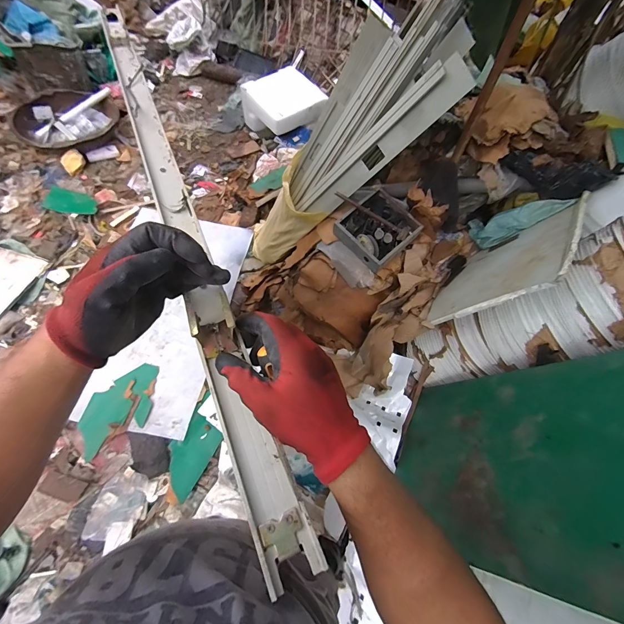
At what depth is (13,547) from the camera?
3.810ft

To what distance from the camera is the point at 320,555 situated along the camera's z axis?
249 millimetres

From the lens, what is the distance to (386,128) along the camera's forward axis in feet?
3.33

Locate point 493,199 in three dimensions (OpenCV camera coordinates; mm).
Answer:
(706, -440, 1241)

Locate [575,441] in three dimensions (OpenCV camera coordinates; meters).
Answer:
(0.668, 0.327, 0.808)

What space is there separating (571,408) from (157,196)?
1.06m

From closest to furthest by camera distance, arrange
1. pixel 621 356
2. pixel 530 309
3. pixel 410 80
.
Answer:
pixel 621 356, pixel 410 80, pixel 530 309

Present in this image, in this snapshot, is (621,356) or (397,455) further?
(397,455)

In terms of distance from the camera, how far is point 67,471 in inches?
52.00

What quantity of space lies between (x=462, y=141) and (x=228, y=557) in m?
1.26

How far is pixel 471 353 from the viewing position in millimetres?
1257

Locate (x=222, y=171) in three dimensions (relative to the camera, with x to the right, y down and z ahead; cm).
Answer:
(-62.4, -97.9, 223.6)

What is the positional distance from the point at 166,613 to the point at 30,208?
2.45m

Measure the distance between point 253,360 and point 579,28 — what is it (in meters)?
1.68

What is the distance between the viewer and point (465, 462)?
1.04 m

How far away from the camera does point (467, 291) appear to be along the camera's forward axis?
1.13m

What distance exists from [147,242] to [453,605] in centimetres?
40.2

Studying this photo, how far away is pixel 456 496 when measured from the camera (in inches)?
39.80

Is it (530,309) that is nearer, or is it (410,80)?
(410,80)

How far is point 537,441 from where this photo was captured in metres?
0.88

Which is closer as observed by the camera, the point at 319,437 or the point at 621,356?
the point at 319,437

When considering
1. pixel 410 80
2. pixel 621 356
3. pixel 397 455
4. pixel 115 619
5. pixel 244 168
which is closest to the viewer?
pixel 115 619

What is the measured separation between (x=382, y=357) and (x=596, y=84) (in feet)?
4.57
